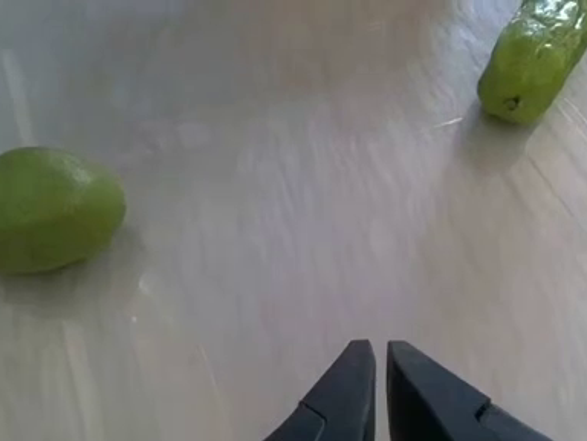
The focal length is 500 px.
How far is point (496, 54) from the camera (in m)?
0.250
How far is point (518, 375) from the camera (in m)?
0.202
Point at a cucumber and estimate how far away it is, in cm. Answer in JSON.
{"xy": [548, 35], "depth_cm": 24.3}
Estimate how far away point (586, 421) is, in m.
0.196
